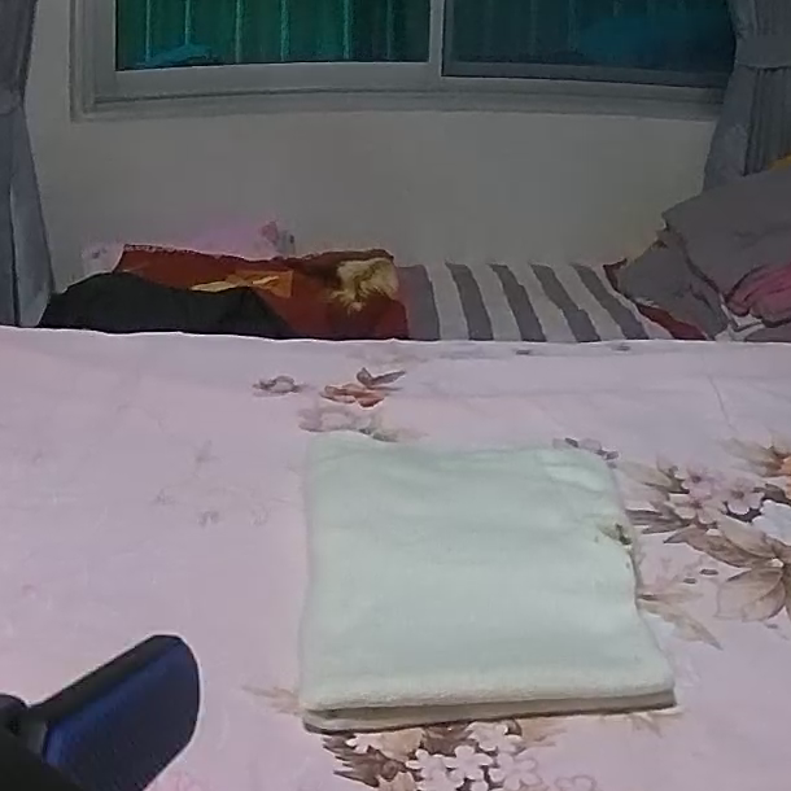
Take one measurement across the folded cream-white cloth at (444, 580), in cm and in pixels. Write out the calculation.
Physical span ≈ 17.1 cm
Endpoints: (305, 580), (636, 580)
Span in the image = 636 − 305 = 331 px
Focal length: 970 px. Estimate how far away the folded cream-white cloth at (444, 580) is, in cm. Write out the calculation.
Distance = focal length × physical span / span in the image = 970 × 17.1 / 331 = 50.1 cm
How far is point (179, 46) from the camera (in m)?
2.025
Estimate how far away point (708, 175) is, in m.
2.280
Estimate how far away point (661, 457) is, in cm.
71.0
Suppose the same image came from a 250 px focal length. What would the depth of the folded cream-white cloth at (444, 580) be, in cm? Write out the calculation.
Distance = focal length × physical span / span in the image = 250 × 17.1 / 331 = 12.9 cm
